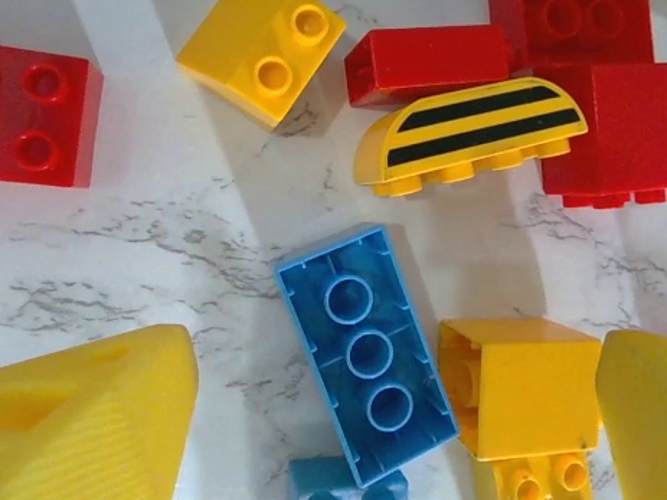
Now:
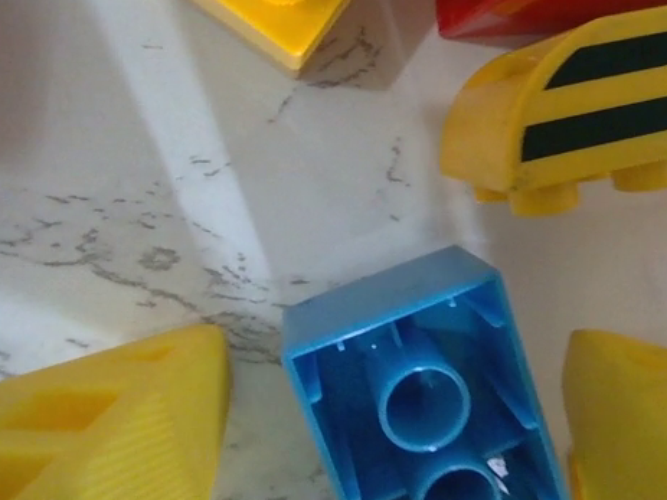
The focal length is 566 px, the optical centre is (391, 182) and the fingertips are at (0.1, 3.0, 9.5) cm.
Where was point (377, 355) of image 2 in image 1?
[322, 282]
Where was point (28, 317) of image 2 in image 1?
[118, 272]
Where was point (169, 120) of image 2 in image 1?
[199, 157]
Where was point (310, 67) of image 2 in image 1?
[280, 125]
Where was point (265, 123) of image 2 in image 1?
[254, 157]
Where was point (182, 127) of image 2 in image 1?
[206, 160]
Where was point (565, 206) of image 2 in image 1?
[412, 188]
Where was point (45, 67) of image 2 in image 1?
[130, 129]
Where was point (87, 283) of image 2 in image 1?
[153, 251]
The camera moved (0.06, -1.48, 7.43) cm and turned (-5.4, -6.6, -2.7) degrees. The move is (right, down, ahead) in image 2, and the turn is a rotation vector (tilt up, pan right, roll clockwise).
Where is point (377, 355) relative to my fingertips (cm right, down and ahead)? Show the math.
In image 1: (322, 282)
Lens distortion: small
With the camera's turn undone = (322, 282) rotated by (5.4, 6.6, 2.7) degrees = (385, 225)
Disparity in y = 225 - 355 = -130 px
Pixels from centre = 225 - 182 = 43 px
Depth = (focal length * move down - pixels from centre * move ahead) / disparity = (566 * (-1.48) - 43 * 7.43) / (-130) = (-837.68 - 319.49) / (-130) = -1157.17 / (-130) = 8.9 cm
Right of the camera = (x - centre x) * depth / focal length = (377 - 391) * 8.9 / 566 = -0.2 cm
Down from the camera = (y - centre y) * depth / focal length = (355 - 182) * 8.9 / 566 = 2.7 cm
Offset = (right, down, depth) - fingertips = (-0.2, 2.7, 8.9) - (0.1, 3.0, 9.5) = (-0.3, -0.3, -0.6) cm
Between the fingers? yes
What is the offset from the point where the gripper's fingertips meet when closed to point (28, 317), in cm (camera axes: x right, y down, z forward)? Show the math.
In image 1: (118, 272)
Lens distortion: small
With the camera's turn undone = (118, 272) rotated by (5.4, 6.6, 2.7) degrees = (194, 204)
Disparity in x = 194 - 28 = 166 px
Pixels from centre = 194 - 391 = -197 px
Depth = (focal length * move right - pixels from centre * move ahead) / disparity = (566 * 0.06 - (-197) * 7.43) / 166 = (33.96 - (-1463.71)) / 166 = 1497.67 / 166 = 9.0 cm
Right of the camera = (x - centre x) * depth / focal length = (28 - 391) * 9.0 / 566 = -5.8 cm
Down from the camera = (y - centre y) * depth / focal length = (317 - 182) * 9.0 / 566 = 2.1 cm
Offset = (right, down, depth) - fingertips = (-5.8, 2.1, 9.0) - (0.1, 3.0, 9.5) = (-5.9, -0.9, -0.5) cm
Between the fingers? no
